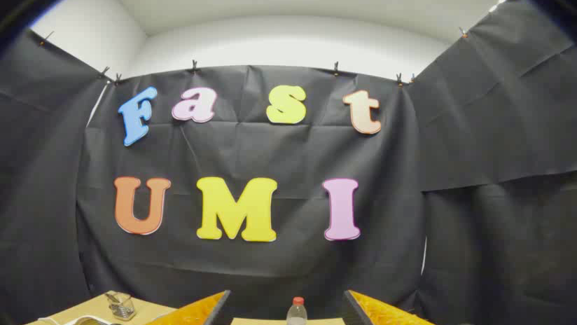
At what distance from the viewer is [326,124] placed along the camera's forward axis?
1.049 m

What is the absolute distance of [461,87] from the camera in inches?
27.47

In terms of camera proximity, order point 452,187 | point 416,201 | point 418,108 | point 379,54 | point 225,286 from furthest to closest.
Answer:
point 379,54, point 418,108, point 416,201, point 225,286, point 452,187

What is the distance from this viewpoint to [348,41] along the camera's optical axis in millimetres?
1218

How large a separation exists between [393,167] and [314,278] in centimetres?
68.3

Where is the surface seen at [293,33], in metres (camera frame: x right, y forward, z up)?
(0.022, 1.222, 0.962)

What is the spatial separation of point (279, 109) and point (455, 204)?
3.020ft

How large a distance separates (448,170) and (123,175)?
150.6 centimetres

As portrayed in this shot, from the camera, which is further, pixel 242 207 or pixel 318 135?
pixel 318 135

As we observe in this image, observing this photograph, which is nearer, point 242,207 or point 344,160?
point 242,207

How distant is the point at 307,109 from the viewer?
42.20 inches

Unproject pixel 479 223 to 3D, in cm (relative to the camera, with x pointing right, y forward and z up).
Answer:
(69.0, 56.3, -21.7)

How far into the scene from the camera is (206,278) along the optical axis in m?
0.807

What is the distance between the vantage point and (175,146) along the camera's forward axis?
97.7 centimetres

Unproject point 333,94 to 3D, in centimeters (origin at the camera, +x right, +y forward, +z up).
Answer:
(22.6, 110.5, 40.7)

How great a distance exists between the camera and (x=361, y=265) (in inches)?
34.34

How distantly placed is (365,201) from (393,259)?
1.124ft

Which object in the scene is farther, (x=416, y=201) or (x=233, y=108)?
(x=233, y=108)

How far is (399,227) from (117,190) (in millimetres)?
1371

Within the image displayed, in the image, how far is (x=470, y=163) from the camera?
65.3 cm

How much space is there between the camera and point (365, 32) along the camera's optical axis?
4.006ft

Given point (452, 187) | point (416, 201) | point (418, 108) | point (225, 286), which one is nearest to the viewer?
point (452, 187)

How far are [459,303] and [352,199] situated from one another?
2.353 ft
